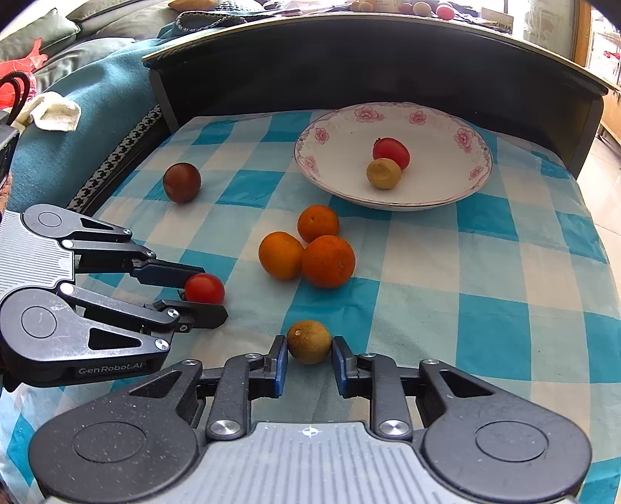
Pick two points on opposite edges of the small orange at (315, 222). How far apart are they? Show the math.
Real span ~ 3.0 cm
Opposite edges: (297, 228), (337, 216)
Span in pixels = sqrt((337 - 297)**2 + (228 - 216)**2) = 42 px
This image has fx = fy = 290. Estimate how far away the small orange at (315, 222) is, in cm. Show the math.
Depth = focal length * real span / span in pixels = 290 * 3.0 / 42 = 20.7 cm
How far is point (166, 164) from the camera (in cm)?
32.3
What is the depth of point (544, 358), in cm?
13.2
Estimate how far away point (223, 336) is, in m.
0.180
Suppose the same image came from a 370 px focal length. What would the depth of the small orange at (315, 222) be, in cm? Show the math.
Depth = focal length * real span / span in pixels = 370 * 3.0 / 42 = 26.4 cm
